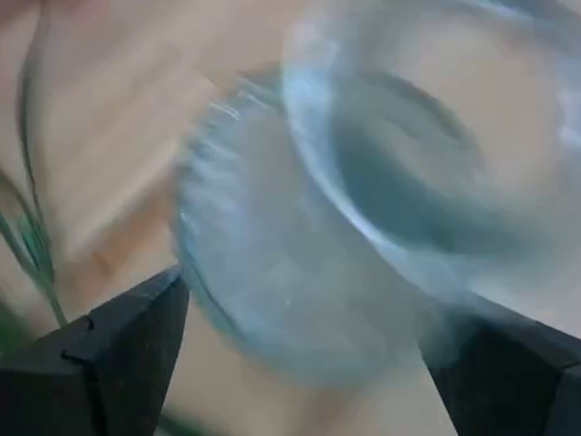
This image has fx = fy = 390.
Farther one, pixel (67, 189) or pixel (501, 147)?
A) pixel (501, 147) B) pixel (67, 189)
A
Less than 15 inches from the camera: is that where pixel (226, 64) is?
A) Yes B) No
A
what depth is pixel (528, 208) at
A) 4.3 inches B) 11.2 inches C) 7.0 inches
C
Straight-line distance, pixel (79, 315) to pixel (528, 208)?
A) 3.4 inches B) 7.4 inches
B
So how far away from us is pixel (79, 315) in this picture?
A) 1.8 inches B) 3.7 inches C) 5.2 inches D) 2.6 inches
C
Can you estimate how far pixel (226, 64) is from pixel (67, 189)?
A) 3.2 inches B) 15.0 inches C) 8.9 inches D) 5.3 inches
A
3 inches — is pixel (190, 114) closer than that to the camera?
A) No B) Yes
A
